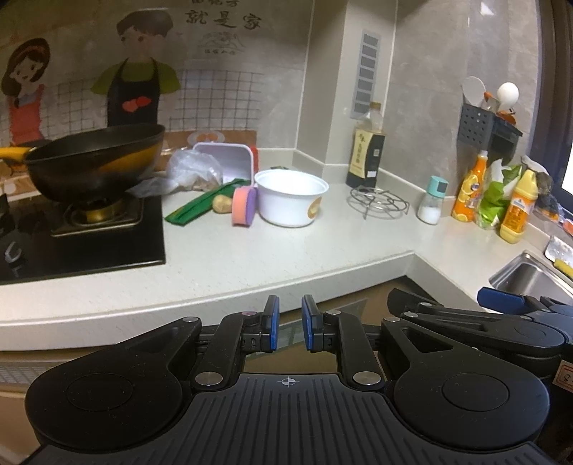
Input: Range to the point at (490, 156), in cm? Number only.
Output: 59.5
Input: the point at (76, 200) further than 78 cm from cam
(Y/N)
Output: N
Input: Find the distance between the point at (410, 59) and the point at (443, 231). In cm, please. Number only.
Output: 51.8
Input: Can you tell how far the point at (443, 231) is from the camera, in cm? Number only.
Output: 58.8
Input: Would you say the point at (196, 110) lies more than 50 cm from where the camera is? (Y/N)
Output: Y
